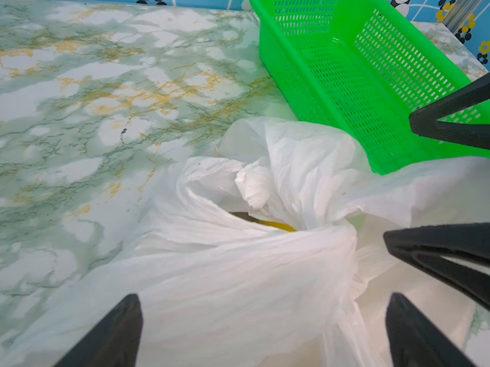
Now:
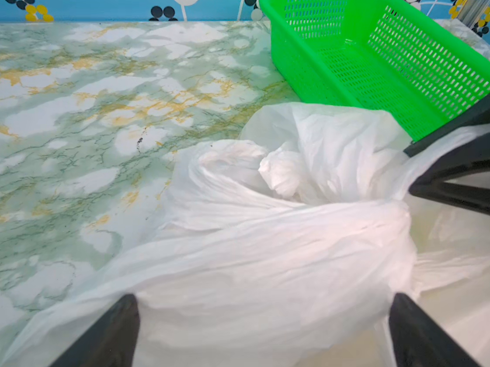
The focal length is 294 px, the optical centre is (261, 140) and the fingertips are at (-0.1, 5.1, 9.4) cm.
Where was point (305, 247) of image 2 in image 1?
[271, 271]
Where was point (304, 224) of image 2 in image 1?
[272, 251]
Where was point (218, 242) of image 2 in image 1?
[197, 265]
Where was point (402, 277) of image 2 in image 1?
[346, 290]
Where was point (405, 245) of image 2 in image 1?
[351, 262]
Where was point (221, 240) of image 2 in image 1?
[200, 263]
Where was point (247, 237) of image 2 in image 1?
[223, 262]
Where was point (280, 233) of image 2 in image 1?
[252, 259]
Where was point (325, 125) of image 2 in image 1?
[293, 151]
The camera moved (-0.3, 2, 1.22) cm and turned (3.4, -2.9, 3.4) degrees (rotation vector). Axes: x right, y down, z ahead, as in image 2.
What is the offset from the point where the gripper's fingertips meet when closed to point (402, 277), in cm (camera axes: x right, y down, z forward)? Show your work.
In image 1: (346, 290)
Lens distortion: small, but non-square pixels can throw off triangulation
Depth by eye: about 11.1 cm
Right of the camera: about 5.3 cm
Down from the camera: about 4.9 cm
From the fingertips = (right, down, depth) - fingertips = (5.3, 4.9, 11.1) - (-0.1, 5.1, 9.4) = (5.4, -0.2, 1.7) cm
If I closed now, would that point be between the fingertips? no
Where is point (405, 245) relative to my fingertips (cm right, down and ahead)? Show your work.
In image 1: (351, 262)
Lens distortion: small
With the camera's turn undone = (351, 262) rotated by (-3.4, 2.9, -3.4) degrees = (378, 279)
Shift in y = 279 - 245 = 34 px
Pixels from centre = 279 - 140 = 139 px
Depth = (focal length * move down - pixels from centre * move ahead) / shift = (294 * 2 - 139 * 1.22) / 34 = (588 - 169.58) / 34 = 418.42 / 34 = 12.3 cm
Right of the camera: about 6.0 cm
Down from the camera: about 4.1 cm
From the fingertips = (right, down, depth) - fingertips = (6.0, 4.1, 12.3) - (-0.1, 5.1, 9.4) = (6.1, -1.0, 2.9) cm
If I closed now, would that point be between the fingertips? no
